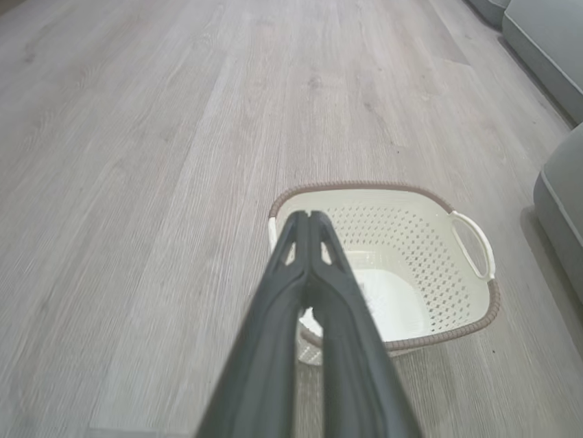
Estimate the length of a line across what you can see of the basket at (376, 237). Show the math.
Real size: about 27.2 cm
Edges: (318, 186), (479, 329)
Apparent size = sqrt((479 - 318)^2 + (329 - 186)^2) = 215 px
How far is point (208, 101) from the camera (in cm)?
84.4
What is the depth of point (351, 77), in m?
1.087
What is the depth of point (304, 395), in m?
0.426
